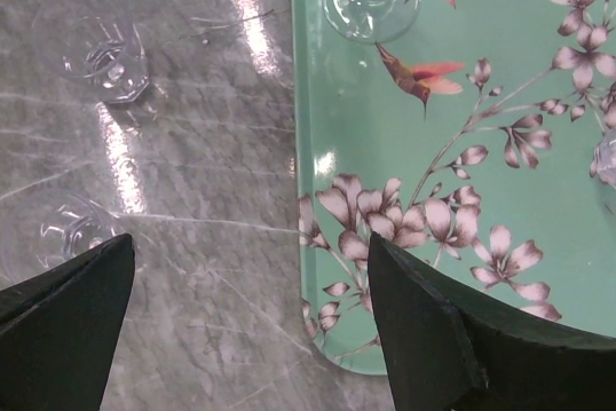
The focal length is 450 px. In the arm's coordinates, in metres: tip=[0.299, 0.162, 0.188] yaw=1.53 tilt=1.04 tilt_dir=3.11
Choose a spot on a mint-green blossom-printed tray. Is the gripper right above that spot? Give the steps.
Mint-green blossom-printed tray: pixel (486, 187)
Spot straight below the gripper: (263, 256)
Gap right in the picture ≈ 0.160 m
Gap up in the picture ≈ 0.050 m
Picture right, in the arm's axes = (cos(yaw), sin(yaw)) = (cos(1.53), sin(1.53)) = (0.041, 0.999)
Picture up, in the arm's axes = (-sin(yaw), cos(yaw)) = (-0.999, 0.041)
Move = gap right × picture right + gap up × picture up = 0.160 × (0.041, 0.999) + 0.050 × (-0.999, 0.041) = (-0.043, 0.162) m
Target = tip + move = (0.299, 0.162) + (-0.043, 0.162) = (0.256, 0.324) m
Length of the move = √((-0.043)² + 0.162²) = 0.168 m
Lined up (within 0.02 m)? 0.168 ≥ 0.02, so no
